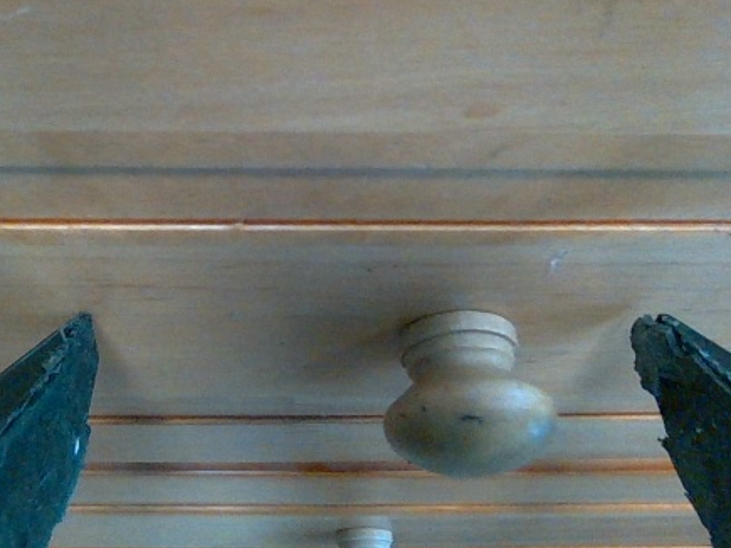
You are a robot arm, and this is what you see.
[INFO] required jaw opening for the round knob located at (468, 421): 0.8 inches
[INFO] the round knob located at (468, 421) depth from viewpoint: 3.6 inches
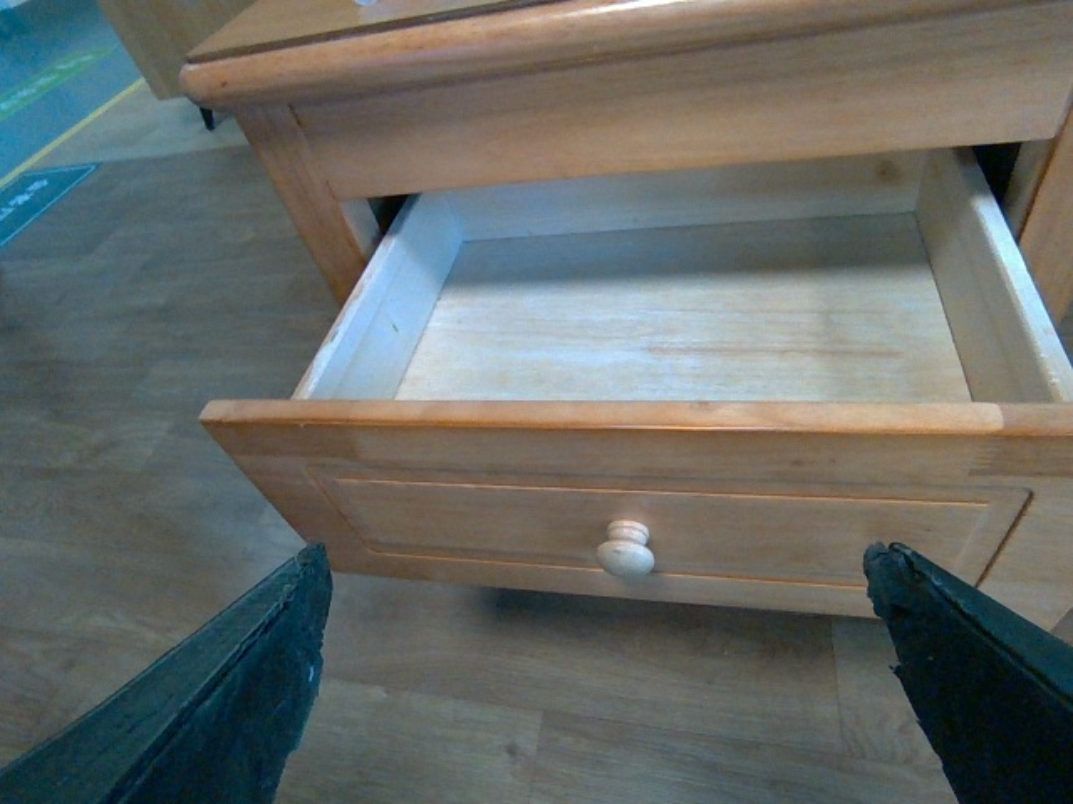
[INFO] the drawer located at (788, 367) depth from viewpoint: 15.2 inches
